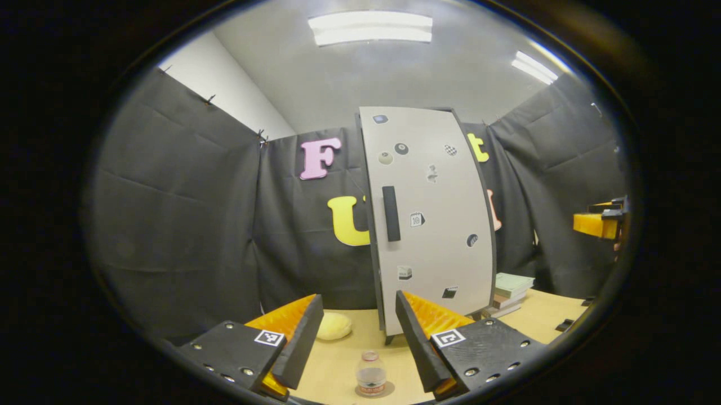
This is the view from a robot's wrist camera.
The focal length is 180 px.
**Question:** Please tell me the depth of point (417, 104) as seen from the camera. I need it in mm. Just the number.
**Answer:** 1996

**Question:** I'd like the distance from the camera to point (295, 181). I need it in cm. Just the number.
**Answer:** 105.2

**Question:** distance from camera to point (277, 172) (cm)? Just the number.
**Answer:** 107.4

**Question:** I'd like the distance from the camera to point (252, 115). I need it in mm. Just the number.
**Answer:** 1450

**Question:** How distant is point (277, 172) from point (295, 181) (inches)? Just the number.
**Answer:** 6.1

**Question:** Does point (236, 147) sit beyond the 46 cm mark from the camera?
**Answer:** yes

